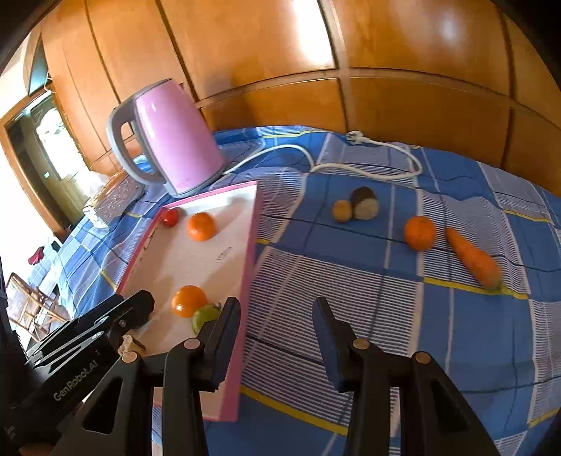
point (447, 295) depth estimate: 158 mm.
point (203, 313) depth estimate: 175 mm.
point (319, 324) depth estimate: 98 mm.
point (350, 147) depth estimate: 379 mm.
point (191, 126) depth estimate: 334 mm.
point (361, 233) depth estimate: 240 mm.
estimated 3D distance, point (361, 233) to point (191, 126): 341 mm.
